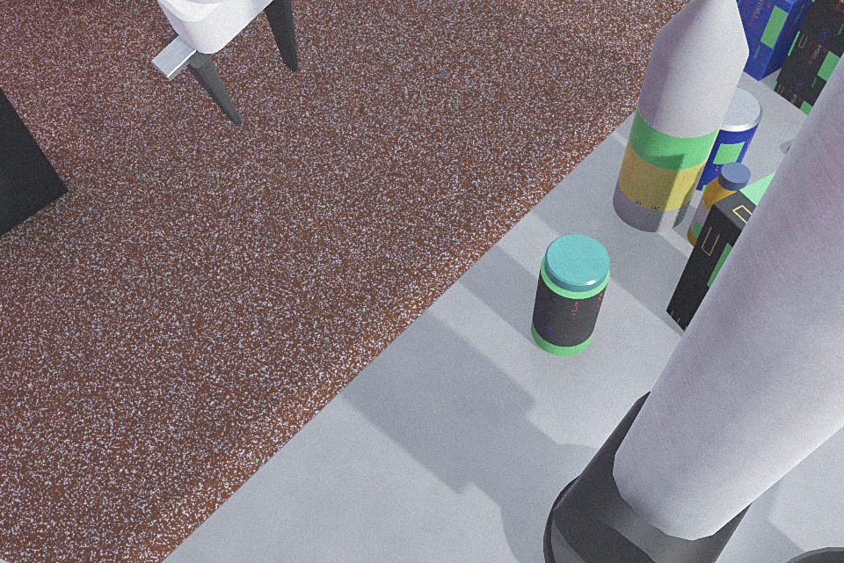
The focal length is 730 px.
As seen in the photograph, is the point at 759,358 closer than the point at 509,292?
Yes

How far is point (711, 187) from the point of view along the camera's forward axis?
793 mm

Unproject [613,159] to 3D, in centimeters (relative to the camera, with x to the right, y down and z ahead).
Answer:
(24.5, -15.6, 93.9)

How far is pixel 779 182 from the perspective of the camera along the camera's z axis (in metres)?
0.264

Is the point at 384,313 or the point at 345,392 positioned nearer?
the point at 345,392

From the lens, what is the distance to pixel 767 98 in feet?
3.249

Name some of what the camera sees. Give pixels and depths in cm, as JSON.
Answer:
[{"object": "jar", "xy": [570, 294], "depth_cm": 68.4}]

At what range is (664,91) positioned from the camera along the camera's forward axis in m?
0.713

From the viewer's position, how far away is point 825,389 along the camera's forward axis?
0.290 meters

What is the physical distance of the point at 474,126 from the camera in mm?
2304

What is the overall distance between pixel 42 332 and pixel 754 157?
177.1 cm

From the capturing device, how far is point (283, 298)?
1.968 metres

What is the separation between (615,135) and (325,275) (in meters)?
1.176

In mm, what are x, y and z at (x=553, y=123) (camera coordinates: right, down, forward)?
(412, -494, 2296)

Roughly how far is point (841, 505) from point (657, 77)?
43.9 cm

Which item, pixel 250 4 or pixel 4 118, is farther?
pixel 4 118

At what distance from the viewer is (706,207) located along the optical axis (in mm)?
805

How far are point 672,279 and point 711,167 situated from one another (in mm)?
146
